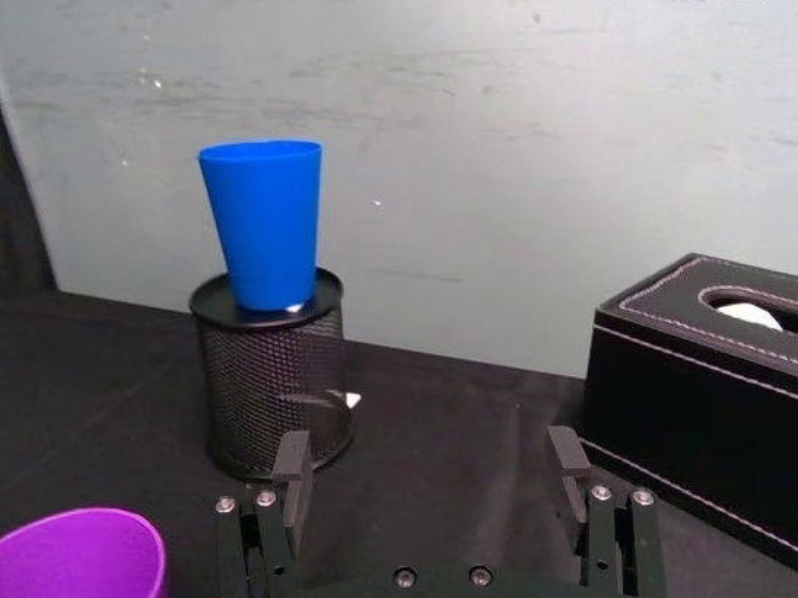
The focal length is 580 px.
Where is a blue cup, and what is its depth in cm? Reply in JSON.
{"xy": [261, 183], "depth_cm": 27.4}
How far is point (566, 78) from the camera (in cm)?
59.1
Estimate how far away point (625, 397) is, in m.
0.304
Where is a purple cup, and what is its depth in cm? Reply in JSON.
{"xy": [86, 560], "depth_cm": 19.0}
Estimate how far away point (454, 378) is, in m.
0.419
